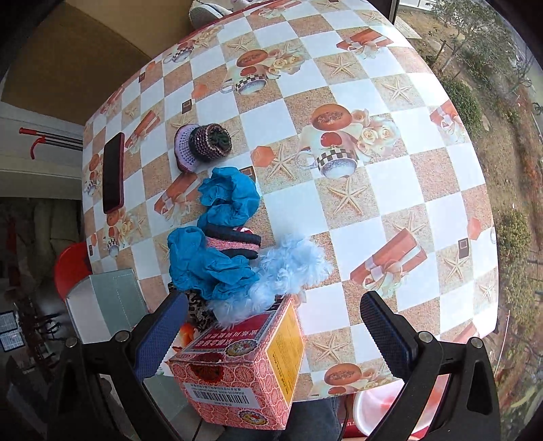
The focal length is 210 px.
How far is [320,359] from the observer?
24.7cm

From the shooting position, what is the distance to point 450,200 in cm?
20.1

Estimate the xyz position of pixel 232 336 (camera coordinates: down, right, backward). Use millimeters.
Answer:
(88, -35, -159)

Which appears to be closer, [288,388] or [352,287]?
[288,388]

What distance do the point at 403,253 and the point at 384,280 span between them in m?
0.04

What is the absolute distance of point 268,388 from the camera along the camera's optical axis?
114mm

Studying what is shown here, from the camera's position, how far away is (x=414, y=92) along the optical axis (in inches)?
7.92

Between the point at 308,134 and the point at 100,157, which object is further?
the point at 100,157

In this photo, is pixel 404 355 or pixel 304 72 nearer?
pixel 404 355

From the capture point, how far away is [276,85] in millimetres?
249

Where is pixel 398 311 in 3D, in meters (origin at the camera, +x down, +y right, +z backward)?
(0.104, 0.163, -0.224)

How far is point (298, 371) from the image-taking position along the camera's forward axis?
0.18 m

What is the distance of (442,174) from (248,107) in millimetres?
284

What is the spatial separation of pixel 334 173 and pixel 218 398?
25.8cm

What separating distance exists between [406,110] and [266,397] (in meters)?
0.35

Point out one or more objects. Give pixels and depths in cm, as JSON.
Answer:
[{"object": "blue scrunchie", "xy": [217, 257], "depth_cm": 18.2}, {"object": "checked tablecloth", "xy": [390, 190], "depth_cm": 22.4}, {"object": "dark phone", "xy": [113, 173], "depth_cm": 31.9}, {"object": "red carton", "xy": [247, 366], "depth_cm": 11.1}]

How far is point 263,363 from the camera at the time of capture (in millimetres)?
121

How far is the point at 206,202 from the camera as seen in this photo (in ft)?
0.74
